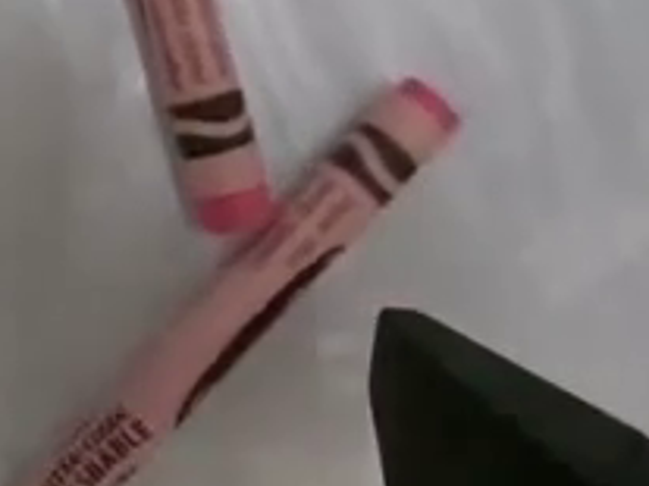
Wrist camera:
[request] Could you work out the distance between the surface at (315, 186) and the surface at (142, 164)? Reply in plain English.
[reply] The actual distance between the surface at (315, 186) and the surface at (142, 164) is close to 2.0 centimetres.
[request] What depth does the camera see the surface at (537, 54) at? Reply in plain English.
[reply] Seen from the camera, the surface at (537, 54) lies at a depth of 13.0 centimetres.
[request] I need the actual distance from the surface at (537, 54) to the surface at (155, 177), not the on-screen one. Reply in plain English.
[reply] Between the surface at (537, 54) and the surface at (155, 177), the distance is 4.9 centimetres.
